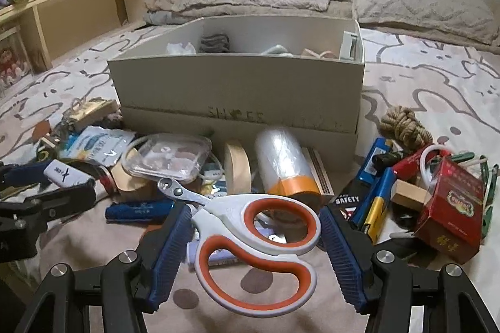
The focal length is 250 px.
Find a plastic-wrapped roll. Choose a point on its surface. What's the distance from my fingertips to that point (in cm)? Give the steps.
Where the fingertips would meet: pixel (258, 212), depth ≈ 12.9 cm
Plastic-wrapped roll: pixel (285, 170), depth ≈ 19.0 cm
Ahead = object depth - fingertip depth = 19.0 - 12.9 = 6.1 cm
Right of the fingertips ≈ 2.0 cm
Down from the fingertips ≈ -1.5 cm
Straight-line distance = sqrt(ahead^2 + right^2 + down^2) = sqrt(6.1^2 + 2.0^2 + (-1.5)^2) = 6.6 cm
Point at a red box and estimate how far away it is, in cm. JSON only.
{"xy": [450, 223], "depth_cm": 13.4}
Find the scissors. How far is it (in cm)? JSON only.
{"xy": [223, 222], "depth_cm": 11.4}
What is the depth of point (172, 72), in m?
0.249
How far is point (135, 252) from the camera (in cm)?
7.3
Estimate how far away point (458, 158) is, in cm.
18.9
